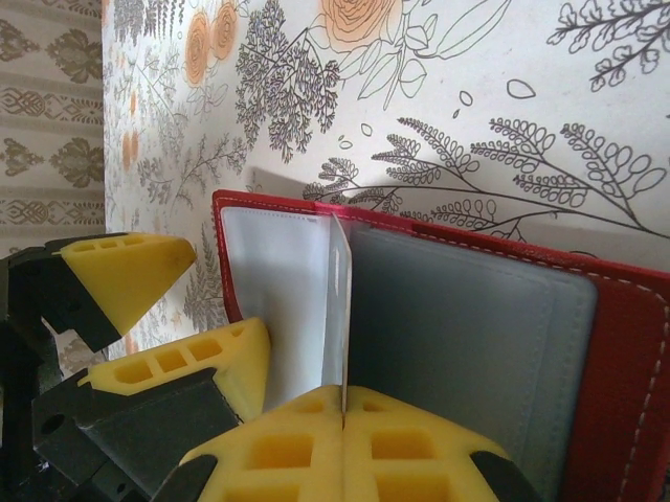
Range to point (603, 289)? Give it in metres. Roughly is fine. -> about 0.07 metres
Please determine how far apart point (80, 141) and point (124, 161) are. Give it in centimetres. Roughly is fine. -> about 21 centimetres
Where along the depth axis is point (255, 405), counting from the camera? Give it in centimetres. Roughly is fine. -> about 14 centimetres
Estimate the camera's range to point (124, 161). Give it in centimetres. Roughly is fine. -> about 42 centimetres
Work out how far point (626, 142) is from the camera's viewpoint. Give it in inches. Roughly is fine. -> about 3 inches
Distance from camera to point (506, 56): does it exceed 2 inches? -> yes
